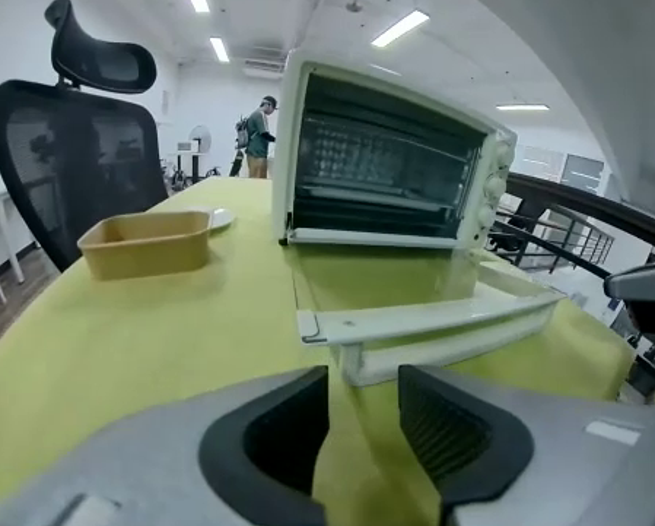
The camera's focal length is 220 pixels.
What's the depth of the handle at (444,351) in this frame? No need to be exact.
17 centimetres

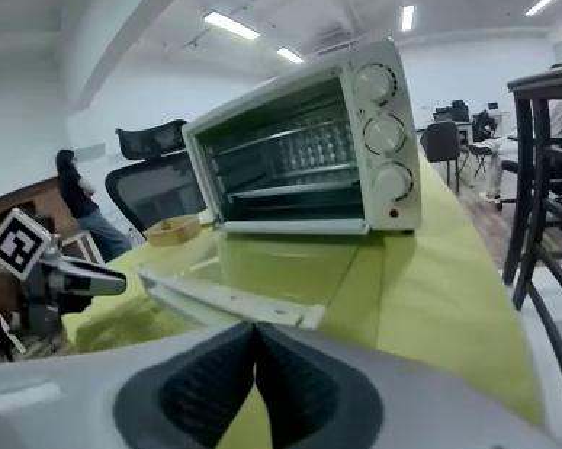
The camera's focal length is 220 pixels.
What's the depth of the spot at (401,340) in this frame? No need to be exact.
17 centimetres

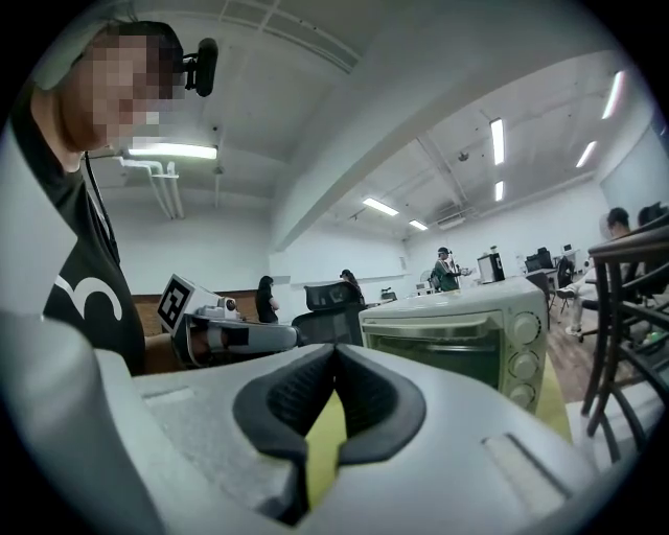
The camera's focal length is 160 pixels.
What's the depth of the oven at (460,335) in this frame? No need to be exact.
25 centimetres

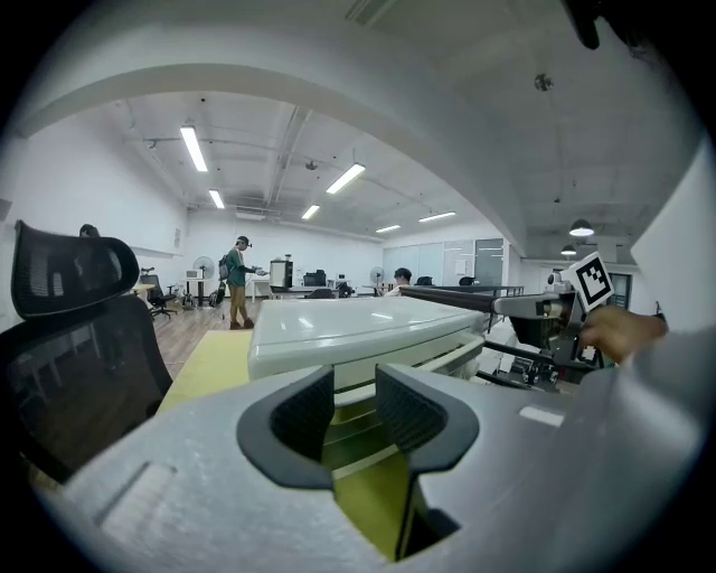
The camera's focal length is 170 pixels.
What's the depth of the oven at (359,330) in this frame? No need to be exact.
21 centimetres

